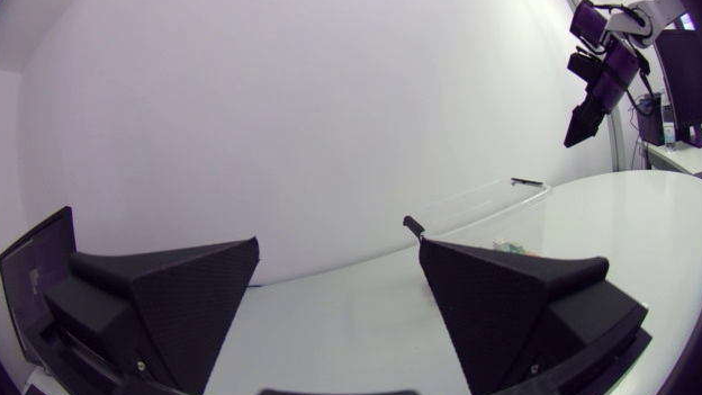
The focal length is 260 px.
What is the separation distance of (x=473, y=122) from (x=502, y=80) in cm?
22.0

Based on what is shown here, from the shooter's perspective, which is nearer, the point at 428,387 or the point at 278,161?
the point at 428,387

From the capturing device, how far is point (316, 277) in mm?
765

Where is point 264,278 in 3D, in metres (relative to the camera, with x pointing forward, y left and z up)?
(0.781, 0.280, -0.272)

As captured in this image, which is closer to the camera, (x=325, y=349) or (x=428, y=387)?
(x=428, y=387)

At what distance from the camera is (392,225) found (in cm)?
78.6

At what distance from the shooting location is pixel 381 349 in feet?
1.286

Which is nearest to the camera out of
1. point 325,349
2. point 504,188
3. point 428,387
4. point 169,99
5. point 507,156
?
point 428,387

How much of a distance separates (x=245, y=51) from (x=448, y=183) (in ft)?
2.489

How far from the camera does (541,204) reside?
376 mm

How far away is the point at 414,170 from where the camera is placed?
763mm

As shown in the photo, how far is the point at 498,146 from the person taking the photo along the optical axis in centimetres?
77.6

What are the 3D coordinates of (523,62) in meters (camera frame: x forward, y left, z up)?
(0.721, -0.684, 0.505)

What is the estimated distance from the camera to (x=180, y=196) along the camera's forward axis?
70.3cm

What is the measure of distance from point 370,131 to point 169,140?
651mm

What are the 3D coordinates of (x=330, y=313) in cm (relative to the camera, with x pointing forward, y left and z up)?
(55.0, 4.6, -27.1)

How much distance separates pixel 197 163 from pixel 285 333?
55.9 centimetres

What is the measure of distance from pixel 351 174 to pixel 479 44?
65.3cm

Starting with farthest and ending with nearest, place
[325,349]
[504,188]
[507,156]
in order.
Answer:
[507,156]
[504,188]
[325,349]

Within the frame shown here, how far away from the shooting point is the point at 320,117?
0.699 meters

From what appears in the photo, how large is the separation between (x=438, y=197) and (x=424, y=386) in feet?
1.955

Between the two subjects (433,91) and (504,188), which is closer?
(504,188)

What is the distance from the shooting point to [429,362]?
1.075 feet
